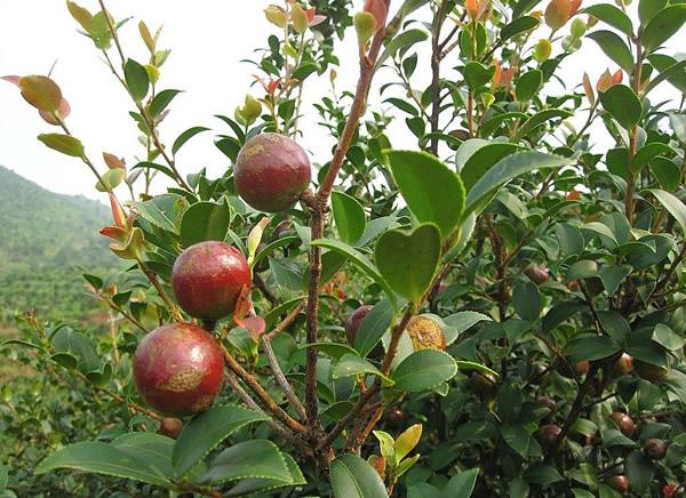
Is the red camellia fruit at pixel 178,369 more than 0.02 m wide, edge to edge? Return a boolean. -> true
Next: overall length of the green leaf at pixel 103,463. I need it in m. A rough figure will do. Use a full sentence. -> The longest measurement of the green leaf at pixel 103,463 is around 0.05 m.
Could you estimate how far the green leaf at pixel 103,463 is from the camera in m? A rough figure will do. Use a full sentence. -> The z-distance from the camera to the green leaf at pixel 103,463 is 0.38 m.
